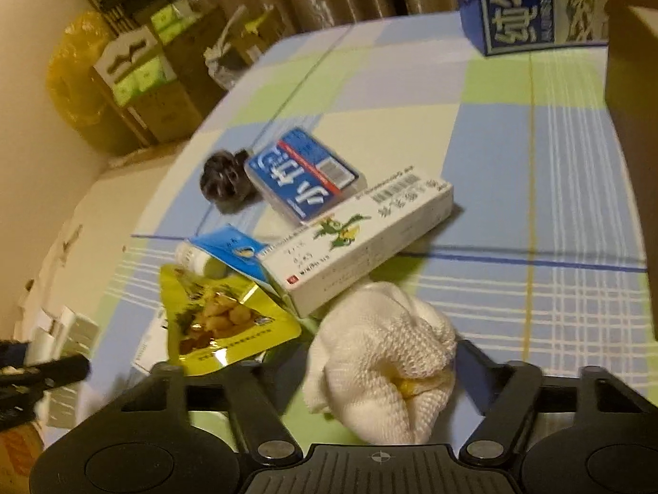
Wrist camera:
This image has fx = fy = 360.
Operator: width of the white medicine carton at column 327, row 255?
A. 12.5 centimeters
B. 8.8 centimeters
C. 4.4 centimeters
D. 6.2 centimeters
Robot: C.
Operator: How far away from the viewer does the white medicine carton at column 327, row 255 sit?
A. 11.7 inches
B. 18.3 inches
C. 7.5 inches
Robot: C.
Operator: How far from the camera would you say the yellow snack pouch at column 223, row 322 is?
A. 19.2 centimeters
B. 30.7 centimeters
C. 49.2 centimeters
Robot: A.
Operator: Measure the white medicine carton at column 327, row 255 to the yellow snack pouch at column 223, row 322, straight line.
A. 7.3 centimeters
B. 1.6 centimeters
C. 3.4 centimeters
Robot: A.
